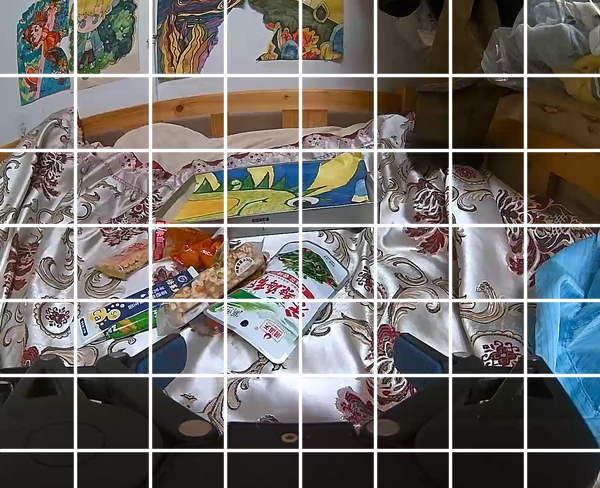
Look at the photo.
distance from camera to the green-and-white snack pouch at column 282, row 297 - 302 millimetres
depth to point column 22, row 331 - 255 millimetres
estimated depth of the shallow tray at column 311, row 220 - 439 millimetres
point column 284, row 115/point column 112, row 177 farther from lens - Point column 284, row 115
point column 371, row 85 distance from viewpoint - 818 millimetres
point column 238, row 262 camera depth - 345 millimetres
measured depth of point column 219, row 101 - 762 millimetres
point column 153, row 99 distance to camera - 790 millimetres
